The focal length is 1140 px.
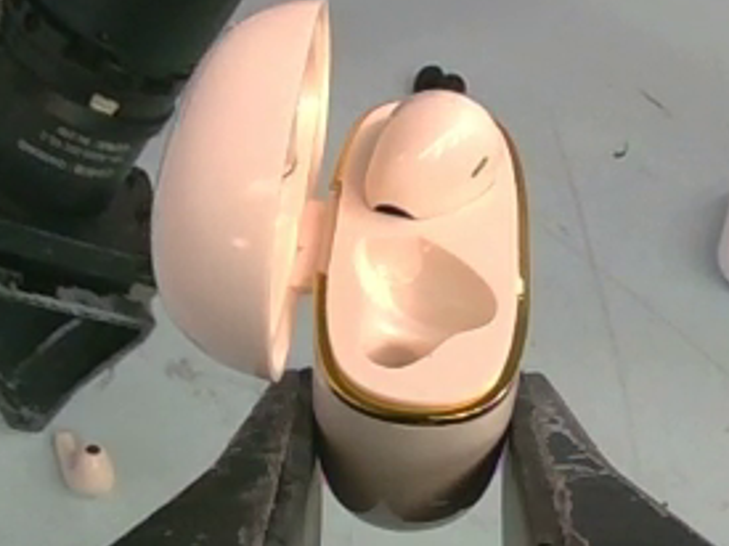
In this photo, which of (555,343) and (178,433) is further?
(555,343)

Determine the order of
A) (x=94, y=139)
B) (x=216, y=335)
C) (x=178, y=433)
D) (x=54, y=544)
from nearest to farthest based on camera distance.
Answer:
(x=216, y=335)
(x=94, y=139)
(x=54, y=544)
(x=178, y=433)

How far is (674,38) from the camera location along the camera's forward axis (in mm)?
611

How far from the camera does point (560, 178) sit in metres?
0.532

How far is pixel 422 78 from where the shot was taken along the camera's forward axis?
0.562 m

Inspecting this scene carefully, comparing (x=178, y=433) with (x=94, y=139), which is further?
(x=178, y=433)

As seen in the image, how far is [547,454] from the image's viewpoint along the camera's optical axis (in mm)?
112

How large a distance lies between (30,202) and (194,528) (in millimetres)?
259

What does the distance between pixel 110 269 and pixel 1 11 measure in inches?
3.20

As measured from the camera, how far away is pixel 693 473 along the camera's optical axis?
1.402ft

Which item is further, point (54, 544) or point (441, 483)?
point (54, 544)

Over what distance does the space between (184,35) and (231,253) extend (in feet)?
0.714

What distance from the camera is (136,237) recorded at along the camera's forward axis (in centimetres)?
35.9

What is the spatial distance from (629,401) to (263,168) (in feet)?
1.188

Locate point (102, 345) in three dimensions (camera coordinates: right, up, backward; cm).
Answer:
(-8.6, -2.4, -38.5)

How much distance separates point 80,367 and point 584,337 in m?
0.202

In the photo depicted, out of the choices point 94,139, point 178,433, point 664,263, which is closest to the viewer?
point 94,139

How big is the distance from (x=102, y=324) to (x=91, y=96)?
0.086 m

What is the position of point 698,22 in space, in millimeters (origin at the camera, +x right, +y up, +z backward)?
(187, 140, -623)

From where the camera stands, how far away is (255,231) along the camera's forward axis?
0.353 ft

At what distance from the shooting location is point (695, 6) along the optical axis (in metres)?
0.634

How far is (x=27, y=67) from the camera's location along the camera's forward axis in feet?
1.040

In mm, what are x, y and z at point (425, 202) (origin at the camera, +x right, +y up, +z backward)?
(7, 8, -127)
